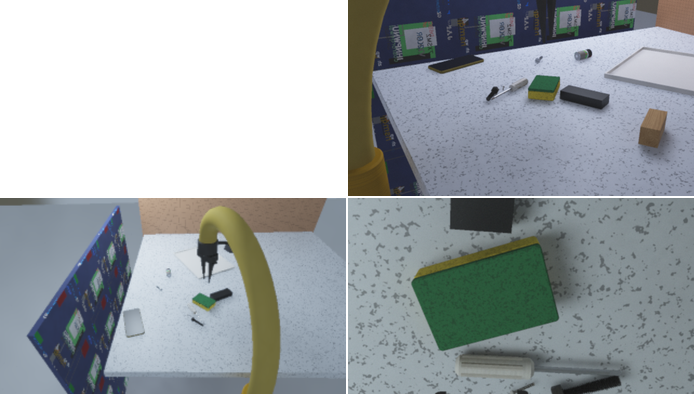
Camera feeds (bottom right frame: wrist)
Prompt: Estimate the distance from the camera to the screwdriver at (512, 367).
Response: About 26.4 centimetres.

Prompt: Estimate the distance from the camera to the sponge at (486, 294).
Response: About 22.5 centimetres.

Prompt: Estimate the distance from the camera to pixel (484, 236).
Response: About 23.4 centimetres.

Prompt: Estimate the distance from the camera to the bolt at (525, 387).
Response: About 29.0 centimetres.

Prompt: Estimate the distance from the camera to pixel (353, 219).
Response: About 22.1 centimetres.

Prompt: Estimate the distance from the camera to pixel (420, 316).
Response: About 25.7 centimetres.

